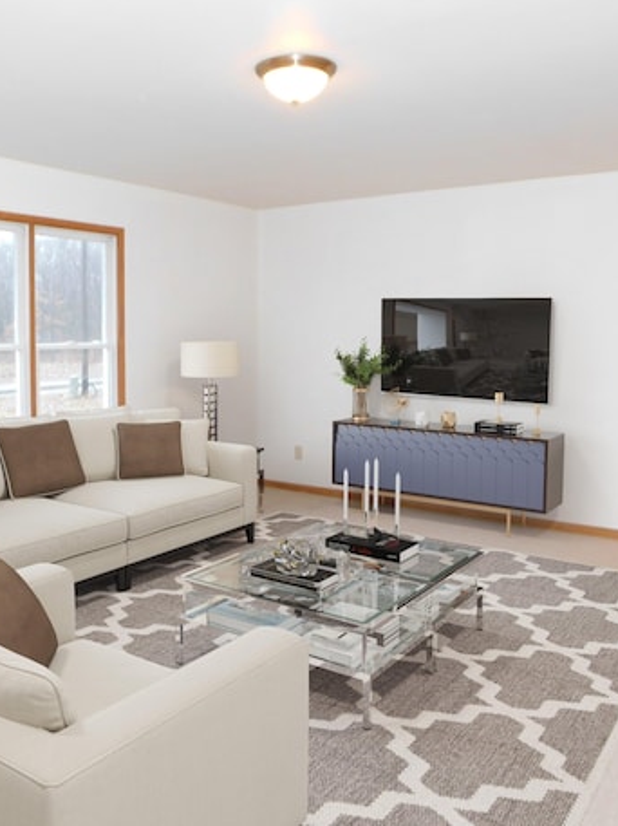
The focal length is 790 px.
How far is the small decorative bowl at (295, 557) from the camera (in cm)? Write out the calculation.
Endpoints: (273, 558), (317, 558)
Real size ≈ 19.1 cm
Size in the image = 317 - 273 = 44 px
Depth = focal length · real size / size in the image = 790 · 19.1 / 44 = 342.9 cm
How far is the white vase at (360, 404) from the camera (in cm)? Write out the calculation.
Endpoints: (360, 387), (360, 422)
Real size ≈ 27.5 cm
Size in the image = 422 - 387 = 35 px
Depth = focal length · real size / size in the image = 790 · 27.5 / 35 = 620.7 cm
